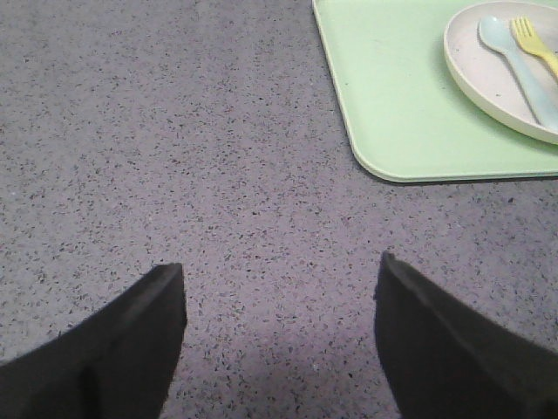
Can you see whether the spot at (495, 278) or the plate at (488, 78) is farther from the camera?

plate at (488, 78)

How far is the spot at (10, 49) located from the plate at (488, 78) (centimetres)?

43.5

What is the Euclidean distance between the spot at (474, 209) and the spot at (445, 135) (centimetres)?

7.3

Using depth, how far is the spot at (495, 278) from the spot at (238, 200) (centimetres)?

18.0

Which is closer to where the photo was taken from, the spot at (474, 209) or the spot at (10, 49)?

spot at (474, 209)

